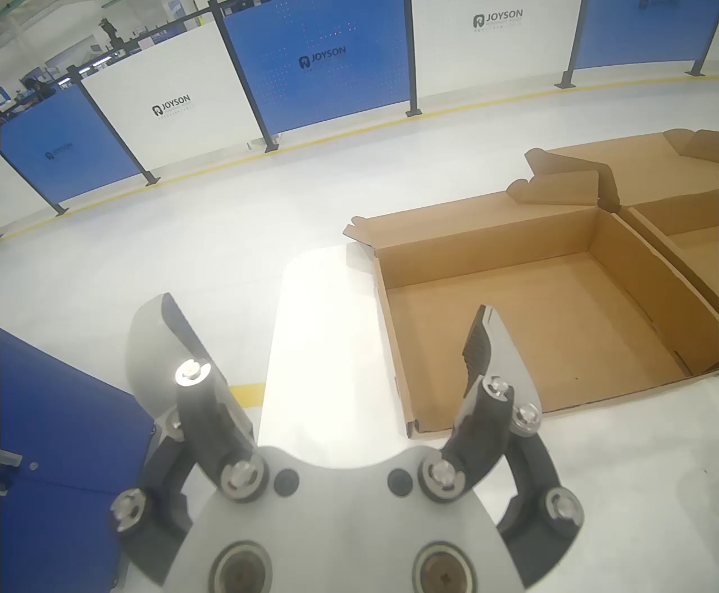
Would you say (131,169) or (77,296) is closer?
(77,296)

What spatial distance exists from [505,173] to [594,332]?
5.932 ft

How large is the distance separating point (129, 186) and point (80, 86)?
1.077 meters

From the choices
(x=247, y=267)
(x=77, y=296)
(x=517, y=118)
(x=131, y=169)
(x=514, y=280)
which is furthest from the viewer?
(x=131, y=169)

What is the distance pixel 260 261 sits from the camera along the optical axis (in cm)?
168.0

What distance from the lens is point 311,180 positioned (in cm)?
218.7

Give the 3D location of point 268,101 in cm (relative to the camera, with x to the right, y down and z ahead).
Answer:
(-76.1, -182.4, 244.3)

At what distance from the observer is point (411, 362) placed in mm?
325

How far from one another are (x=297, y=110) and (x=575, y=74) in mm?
2795

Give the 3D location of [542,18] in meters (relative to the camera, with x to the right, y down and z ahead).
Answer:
(1.586, -2.281, 1.939)

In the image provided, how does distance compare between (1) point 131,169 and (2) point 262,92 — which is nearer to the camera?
(2) point 262,92

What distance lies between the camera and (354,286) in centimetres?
43.1

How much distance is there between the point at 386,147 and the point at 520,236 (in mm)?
2272

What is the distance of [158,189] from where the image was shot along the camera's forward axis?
2.779 m

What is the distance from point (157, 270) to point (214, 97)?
1.752m

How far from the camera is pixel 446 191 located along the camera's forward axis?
172.2cm

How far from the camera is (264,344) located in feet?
4.249

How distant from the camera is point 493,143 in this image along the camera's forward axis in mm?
1984

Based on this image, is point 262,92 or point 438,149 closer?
point 438,149

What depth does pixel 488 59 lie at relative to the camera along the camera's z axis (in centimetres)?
223.2

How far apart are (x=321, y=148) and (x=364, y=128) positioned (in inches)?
20.38

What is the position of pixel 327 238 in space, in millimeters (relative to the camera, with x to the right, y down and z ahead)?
(-135, -358, 1681)

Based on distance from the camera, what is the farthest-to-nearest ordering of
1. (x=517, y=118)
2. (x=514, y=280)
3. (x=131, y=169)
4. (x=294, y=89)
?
(x=131, y=169), (x=294, y=89), (x=517, y=118), (x=514, y=280)
